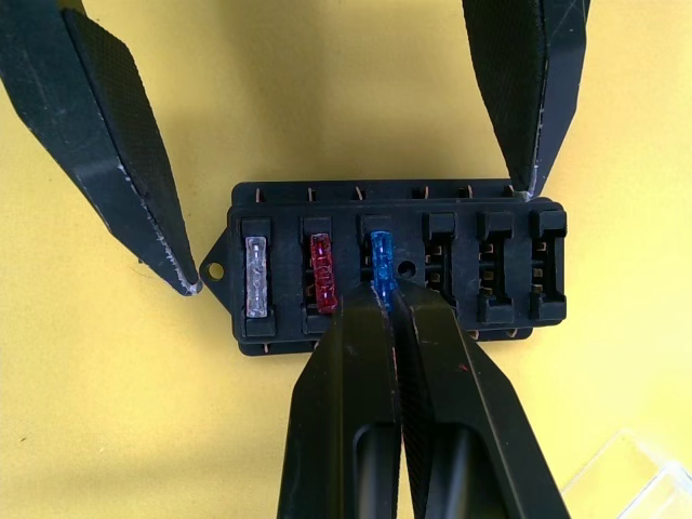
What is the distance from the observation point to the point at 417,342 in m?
0.069

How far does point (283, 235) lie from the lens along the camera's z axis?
10.8 cm

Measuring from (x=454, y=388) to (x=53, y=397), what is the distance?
0.120 m

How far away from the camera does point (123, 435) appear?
126mm

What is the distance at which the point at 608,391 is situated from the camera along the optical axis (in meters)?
0.151

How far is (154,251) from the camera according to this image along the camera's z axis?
79 millimetres

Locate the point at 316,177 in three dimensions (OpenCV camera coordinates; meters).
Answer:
(-0.010, -0.025, 0.132)

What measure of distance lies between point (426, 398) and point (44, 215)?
4.60 inches

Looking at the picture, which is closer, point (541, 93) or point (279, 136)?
point (541, 93)

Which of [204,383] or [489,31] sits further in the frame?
[204,383]

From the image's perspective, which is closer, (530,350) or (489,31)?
(489,31)

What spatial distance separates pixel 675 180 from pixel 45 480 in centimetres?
22.6

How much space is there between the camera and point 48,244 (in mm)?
119

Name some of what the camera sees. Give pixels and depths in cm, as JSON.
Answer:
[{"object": "black fuse box", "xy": [454, 265], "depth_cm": 11.4}]

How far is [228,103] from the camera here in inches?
4.94

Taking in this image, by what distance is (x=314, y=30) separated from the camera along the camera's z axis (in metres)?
0.127

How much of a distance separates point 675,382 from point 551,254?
87 mm

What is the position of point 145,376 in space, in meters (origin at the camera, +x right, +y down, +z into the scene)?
(-0.061, 0.035, 0.126)
